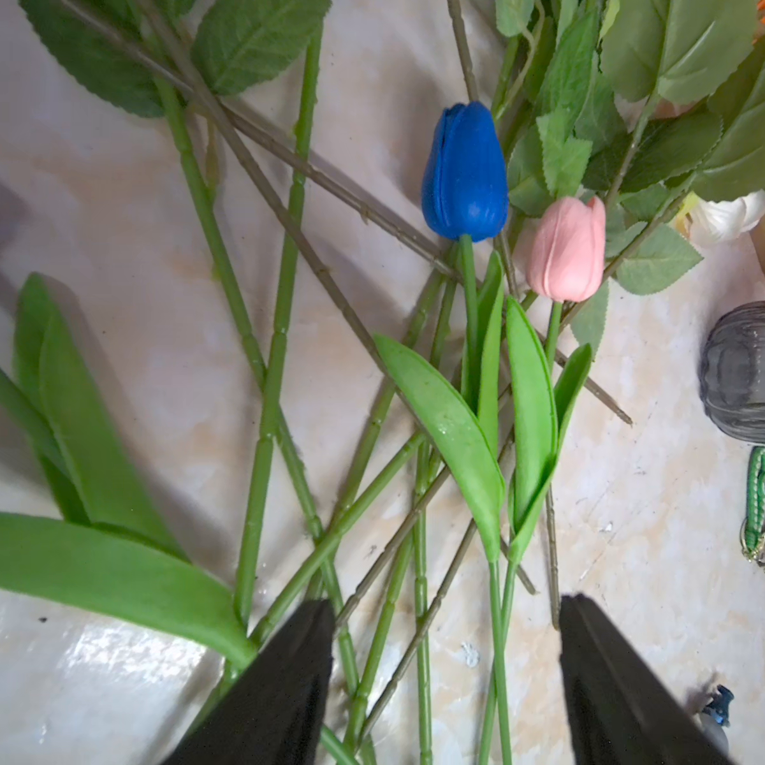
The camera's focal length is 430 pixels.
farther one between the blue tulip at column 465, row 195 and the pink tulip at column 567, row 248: the pink tulip
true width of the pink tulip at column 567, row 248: 32 mm
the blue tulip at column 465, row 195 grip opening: 29 mm
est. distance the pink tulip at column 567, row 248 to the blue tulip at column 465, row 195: 55 mm
